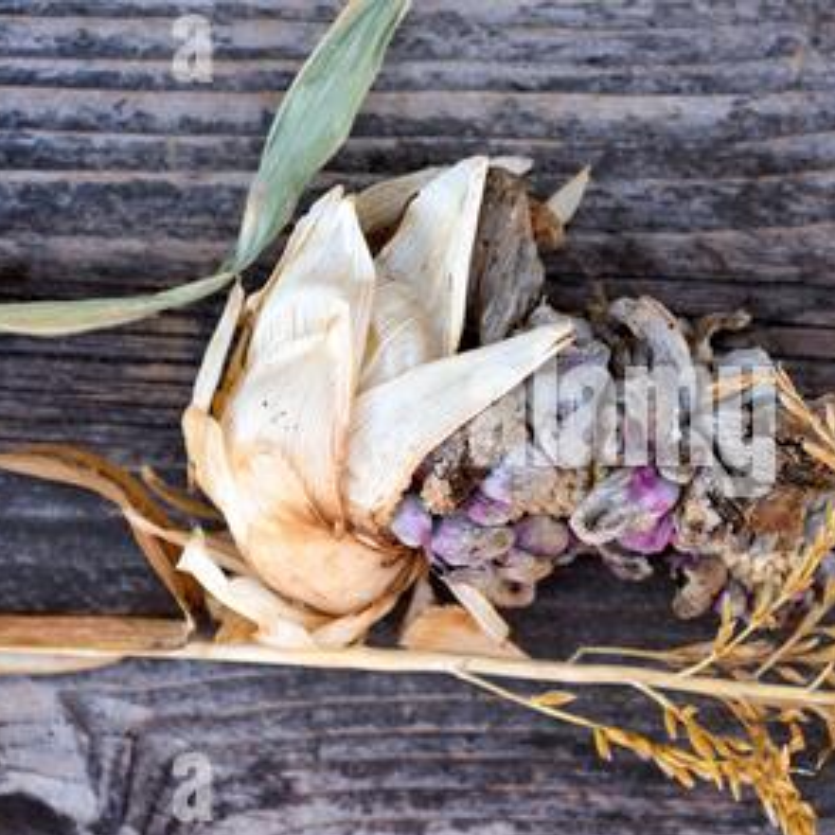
the white corn husk at <339, 413> depth (cm): 55.1
